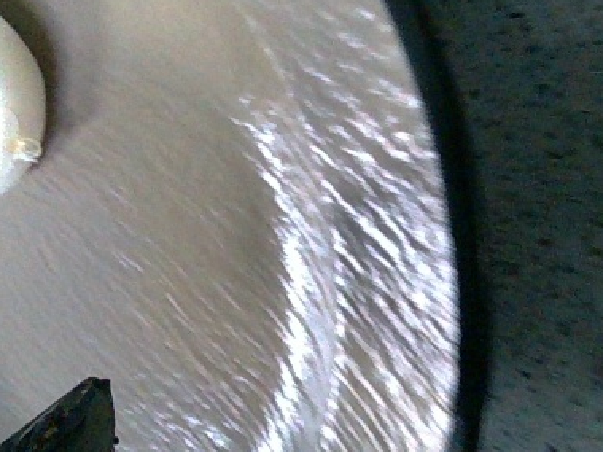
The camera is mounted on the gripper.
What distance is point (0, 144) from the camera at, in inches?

6.3

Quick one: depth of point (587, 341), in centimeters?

11.3

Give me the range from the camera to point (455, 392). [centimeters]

9.7

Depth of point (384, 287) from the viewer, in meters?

0.103

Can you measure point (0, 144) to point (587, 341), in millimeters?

142

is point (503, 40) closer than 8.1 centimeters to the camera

no

